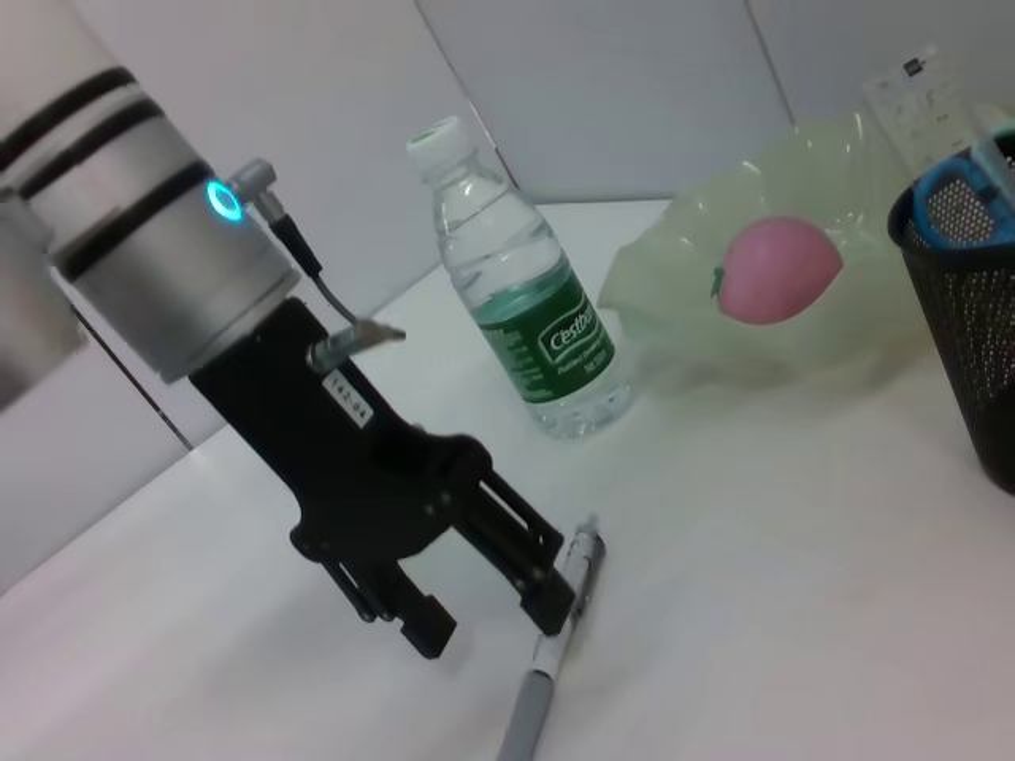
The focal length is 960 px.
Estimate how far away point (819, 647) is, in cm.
33.2
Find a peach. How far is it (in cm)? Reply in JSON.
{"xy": [777, 267], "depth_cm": 46.5}
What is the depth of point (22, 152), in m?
0.28
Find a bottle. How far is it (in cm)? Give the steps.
Location: (532, 302)
Edge pixels: (430, 129), (598, 427)
Size in pixels = sqrt((598 - 430)**2 + (427 - 129)**2) = 342 px
Physical size ~ 18.0 cm
Depth = focal length * physical size / size in pixels = 960 * 18.0 / 342 = 50.5 cm
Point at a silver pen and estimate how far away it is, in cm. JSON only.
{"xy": [552, 647], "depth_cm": 39.2}
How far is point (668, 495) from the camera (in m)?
0.45
